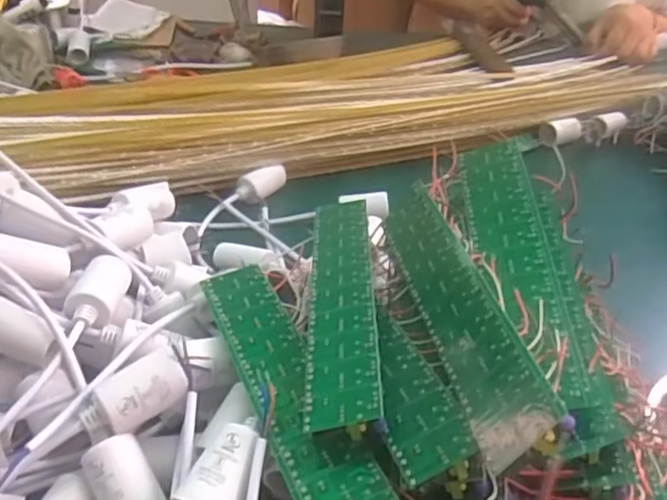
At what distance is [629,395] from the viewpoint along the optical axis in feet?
1.150

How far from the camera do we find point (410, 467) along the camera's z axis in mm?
270

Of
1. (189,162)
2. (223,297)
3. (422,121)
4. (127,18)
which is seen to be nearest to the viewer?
(223,297)

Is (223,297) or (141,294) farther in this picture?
(141,294)

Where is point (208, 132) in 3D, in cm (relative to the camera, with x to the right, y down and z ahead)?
(-12.2, -11.6, 64.9)

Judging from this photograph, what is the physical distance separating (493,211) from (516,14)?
776mm

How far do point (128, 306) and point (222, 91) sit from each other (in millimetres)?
414

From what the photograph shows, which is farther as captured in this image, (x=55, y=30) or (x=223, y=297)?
(x=55, y=30)

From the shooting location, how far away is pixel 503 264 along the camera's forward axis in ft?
1.137

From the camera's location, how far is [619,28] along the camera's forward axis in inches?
38.42

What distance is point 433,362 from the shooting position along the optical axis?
1.030ft

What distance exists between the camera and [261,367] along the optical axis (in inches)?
13.51

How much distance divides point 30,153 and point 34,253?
9.18 inches

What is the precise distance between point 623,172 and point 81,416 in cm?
58.8

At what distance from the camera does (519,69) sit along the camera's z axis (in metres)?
0.913

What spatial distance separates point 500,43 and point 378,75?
0.295 metres

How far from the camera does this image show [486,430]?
0.267 m

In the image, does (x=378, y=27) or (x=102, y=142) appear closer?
(x=102, y=142)

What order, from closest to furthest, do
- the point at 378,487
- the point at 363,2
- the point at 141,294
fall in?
the point at 378,487, the point at 141,294, the point at 363,2

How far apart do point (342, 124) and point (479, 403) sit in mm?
452

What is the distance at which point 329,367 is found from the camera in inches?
12.41

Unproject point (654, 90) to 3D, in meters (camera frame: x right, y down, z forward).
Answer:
(0.375, -0.186, 0.773)

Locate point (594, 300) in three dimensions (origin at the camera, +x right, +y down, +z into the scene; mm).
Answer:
(156, 30, 398)
